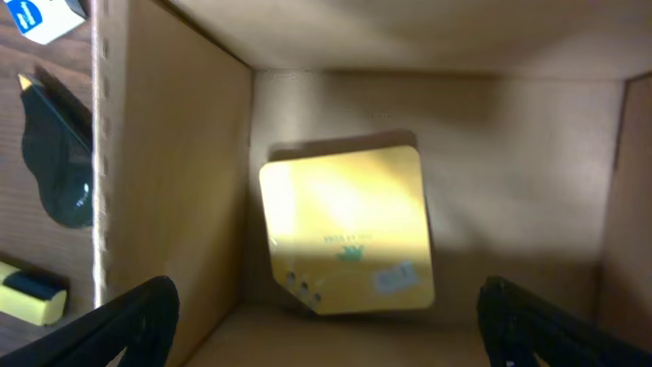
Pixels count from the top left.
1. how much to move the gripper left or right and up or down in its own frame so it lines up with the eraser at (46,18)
The gripper should go 15.1cm left and 7.8cm up.
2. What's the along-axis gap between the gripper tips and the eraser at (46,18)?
Approx. 12.6cm.
